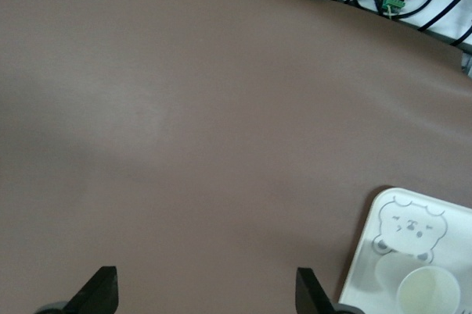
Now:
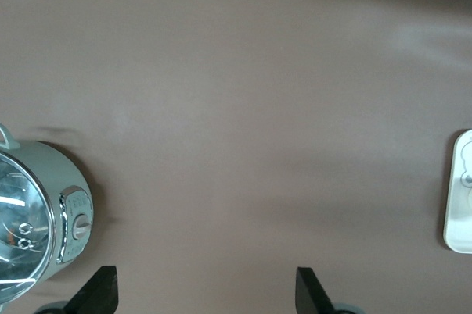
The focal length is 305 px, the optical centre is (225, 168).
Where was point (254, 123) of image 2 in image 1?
[151, 118]
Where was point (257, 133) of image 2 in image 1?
[153, 132]
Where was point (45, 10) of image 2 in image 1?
out of view
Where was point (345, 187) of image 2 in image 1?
[239, 219]
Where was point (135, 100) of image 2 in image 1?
[23, 58]
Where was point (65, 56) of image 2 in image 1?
out of view
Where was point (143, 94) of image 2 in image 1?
[34, 55]
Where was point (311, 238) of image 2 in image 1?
[187, 268]
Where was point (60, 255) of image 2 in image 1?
out of view
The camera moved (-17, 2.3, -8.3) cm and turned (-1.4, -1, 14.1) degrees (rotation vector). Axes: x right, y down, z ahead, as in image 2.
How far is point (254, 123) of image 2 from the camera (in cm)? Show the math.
Match in image 1: (151, 118)
Lens distortion: small
Corrected for the turn = (151, 118) rotated by (1.4, 1, -14.1) degrees = (145, 130)
Disparity in x = 145 - 254 = -109 px
Pixels from centre = 145 - 225 = -80 px
Depth = (focal length · move right - pixels from centre · move ahead) / disparity = (305 · (-17) - (-80) · (-8.3)) / (-109) = (-5185 - 664) / (-109) = -5849 / (-109) = 53.7 cm
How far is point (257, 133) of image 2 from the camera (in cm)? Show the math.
Match in image 1: (153, 132)
Lens distortion: small
Corrected for the turn = (153, 132) rotated by (1.4, 1, -14.1) degrees = (151, 143)
Disparity in x = 151 - 257 = -106 px
Pixels from centre = 151 - 225 = -74 px
Depth = (focal length · move right - pixels from centre · move ahead) / disparity = (305 · (-17) - (-74) · (-8.3)) / (-106) = (-5185 - 614.2) / (-106) = -5799.2 / (-106) = 54.7 cm
